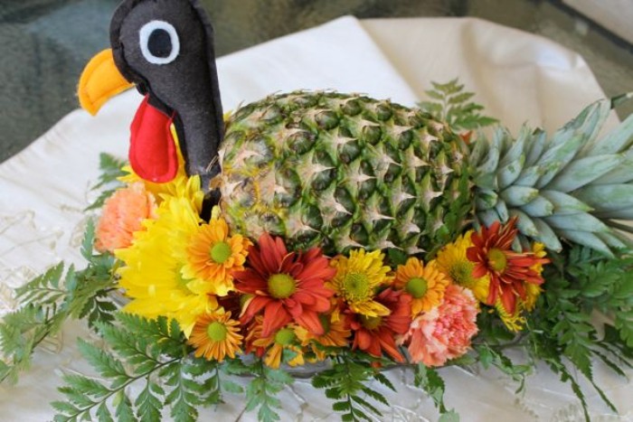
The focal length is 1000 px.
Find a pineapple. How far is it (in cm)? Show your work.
Pixel: (417, 178)
Edges: (222, 167), (630, 185)
Apparent size = sqrt((630 - 222)**2 + (185 - 167)**2) = 408 px
Actual size ~ 25.3 cm
Depth = focal length * actual size / apparent size = 1000 * 25.3 / 408 = 62.0 cm
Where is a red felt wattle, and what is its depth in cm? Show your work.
Pixel: (153, 145)
Edges: (146, 96), (158, 182)
Apparent size = sqrt((158 - 146)**2 + (182 - 96)**2) = 87 px
Actual size ~ 5.5 cm
Depth = focal length * actual size / apparent size = 1000 * 5.5 / 87 = 63.2 cm
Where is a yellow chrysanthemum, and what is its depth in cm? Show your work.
Pixel: (165, 268)
Edges: (165, 201), (186, 335)
Apparent size = sqrt((186 - 165)**2 + (335 - 201)**2) = 136 px
Actual size ~ 8.1 cm
Depth = focal length * actual size / apparent size = 1000 * 8.1 / 136 = 59.6 cm
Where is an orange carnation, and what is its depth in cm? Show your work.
Pixel: (124, 217)
Edges: (99, 250), (145, 189)
Apparent size = sqrt((145 - 99)**2 + (250 - 189)**2) = 76 px
Actual size ~ 4.9 cm
Depth = focal length * actual size / apparent size = 1000 * 4.9 / 76 = 64.5 cm
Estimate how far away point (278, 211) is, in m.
0.592
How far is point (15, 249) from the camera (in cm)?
71.8
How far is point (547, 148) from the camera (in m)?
0.670
